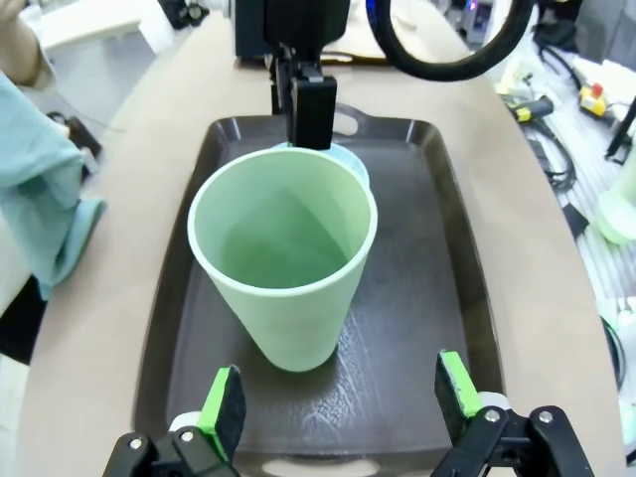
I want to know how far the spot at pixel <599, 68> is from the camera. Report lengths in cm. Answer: 85.5 cm
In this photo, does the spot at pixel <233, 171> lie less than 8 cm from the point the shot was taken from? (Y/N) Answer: N
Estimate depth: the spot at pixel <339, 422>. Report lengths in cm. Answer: 25.2 cm
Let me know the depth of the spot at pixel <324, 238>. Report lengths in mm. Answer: 232 mm
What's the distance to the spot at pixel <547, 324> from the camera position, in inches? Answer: 11.8 in
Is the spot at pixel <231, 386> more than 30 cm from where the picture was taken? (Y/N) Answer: N
